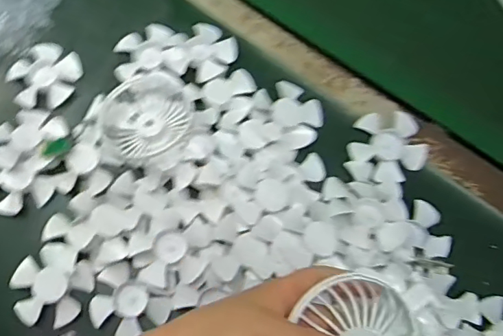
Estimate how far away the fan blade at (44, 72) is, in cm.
51.5
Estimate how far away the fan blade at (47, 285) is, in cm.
44.9
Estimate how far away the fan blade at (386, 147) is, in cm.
48.1
